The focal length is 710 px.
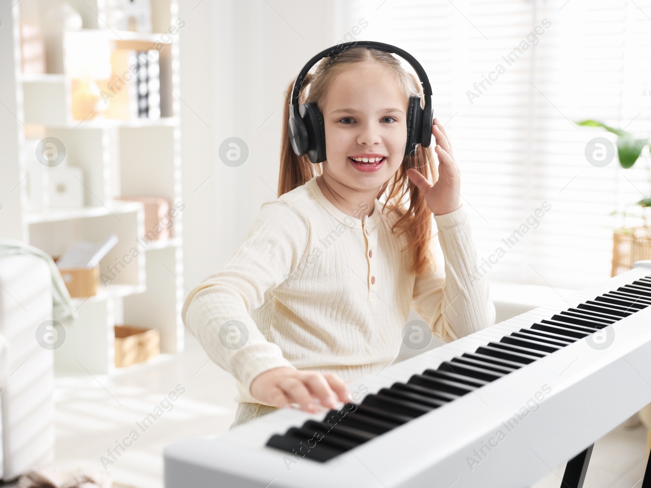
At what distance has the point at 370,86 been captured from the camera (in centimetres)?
116

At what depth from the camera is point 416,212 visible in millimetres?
1303

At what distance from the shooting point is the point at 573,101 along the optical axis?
288cm

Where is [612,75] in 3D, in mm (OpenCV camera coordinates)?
(1137, -669, 2795)

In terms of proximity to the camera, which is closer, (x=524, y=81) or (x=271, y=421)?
(x=271, y=421)

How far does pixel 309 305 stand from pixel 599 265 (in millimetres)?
2081

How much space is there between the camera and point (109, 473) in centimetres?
204

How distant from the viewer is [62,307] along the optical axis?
222cm

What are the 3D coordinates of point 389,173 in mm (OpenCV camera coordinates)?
(108, -120, 1190)

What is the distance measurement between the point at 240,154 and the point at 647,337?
2.85 meters

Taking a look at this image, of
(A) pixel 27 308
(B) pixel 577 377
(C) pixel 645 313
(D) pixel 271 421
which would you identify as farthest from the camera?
(A) pixel 27 308

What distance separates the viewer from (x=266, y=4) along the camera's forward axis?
3414mm

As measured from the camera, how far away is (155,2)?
3035mm

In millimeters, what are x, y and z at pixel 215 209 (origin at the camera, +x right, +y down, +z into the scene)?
(-547, -173, 3516)

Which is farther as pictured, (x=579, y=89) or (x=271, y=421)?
(x=579, y=89)

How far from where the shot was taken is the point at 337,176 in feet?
3.90

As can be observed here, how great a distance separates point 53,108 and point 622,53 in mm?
2216

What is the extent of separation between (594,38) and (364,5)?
1.04m

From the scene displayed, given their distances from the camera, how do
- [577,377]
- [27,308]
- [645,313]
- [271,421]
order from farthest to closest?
1. [27,308]
2. [645,313]
3. [577,377]
4. [271,421]

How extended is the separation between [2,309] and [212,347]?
4.72 ft

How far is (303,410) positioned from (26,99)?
8.36ft

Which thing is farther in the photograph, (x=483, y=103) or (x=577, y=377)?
(x=483, y=103)

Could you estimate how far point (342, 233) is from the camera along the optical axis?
120cm
